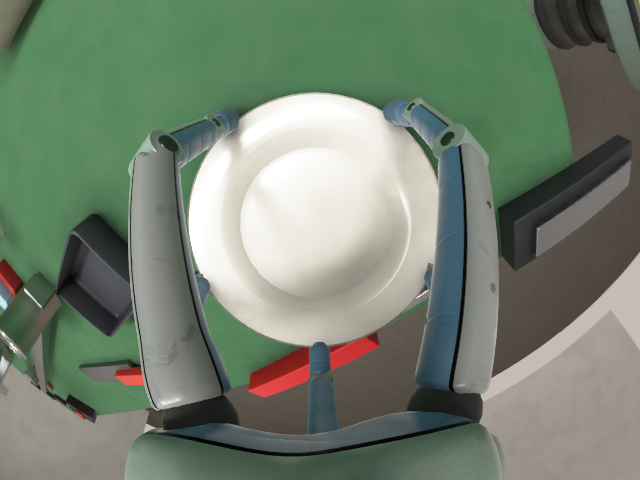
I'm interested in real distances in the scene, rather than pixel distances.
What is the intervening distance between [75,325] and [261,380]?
12.86 inches

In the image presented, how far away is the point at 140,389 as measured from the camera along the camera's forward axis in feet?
1.215

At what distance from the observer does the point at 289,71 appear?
0.126 meters

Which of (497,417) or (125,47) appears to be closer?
(125,47)

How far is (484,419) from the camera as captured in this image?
8.555 ft

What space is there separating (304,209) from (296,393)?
2.292 m

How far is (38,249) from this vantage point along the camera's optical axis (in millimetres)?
182

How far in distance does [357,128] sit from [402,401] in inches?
114.62

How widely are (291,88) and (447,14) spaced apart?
115 mm

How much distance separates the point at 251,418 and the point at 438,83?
3297 mm

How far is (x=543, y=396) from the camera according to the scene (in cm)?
218.5

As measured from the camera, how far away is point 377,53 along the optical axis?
0.121m

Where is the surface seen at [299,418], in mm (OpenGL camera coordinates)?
(-232, -2018, -2396)

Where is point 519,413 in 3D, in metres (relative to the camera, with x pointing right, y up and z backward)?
(2.907, -2.528, -2.288)

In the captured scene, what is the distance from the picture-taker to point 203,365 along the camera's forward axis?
0.037 m

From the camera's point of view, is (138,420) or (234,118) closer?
(234,118)

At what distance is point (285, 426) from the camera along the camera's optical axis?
259.1cm

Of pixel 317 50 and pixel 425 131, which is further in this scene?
pixel 317 50

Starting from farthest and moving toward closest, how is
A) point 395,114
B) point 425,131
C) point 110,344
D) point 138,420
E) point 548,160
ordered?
point 138,420, point 110,344, point 548,160, point 395,114, point 425,131

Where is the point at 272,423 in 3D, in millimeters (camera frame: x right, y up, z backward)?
(-579, -2235, -2519)

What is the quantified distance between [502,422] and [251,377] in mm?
4274

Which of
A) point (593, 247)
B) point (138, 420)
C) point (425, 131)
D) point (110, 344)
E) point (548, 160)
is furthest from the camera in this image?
point (138, 420)

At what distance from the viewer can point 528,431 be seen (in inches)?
78.39
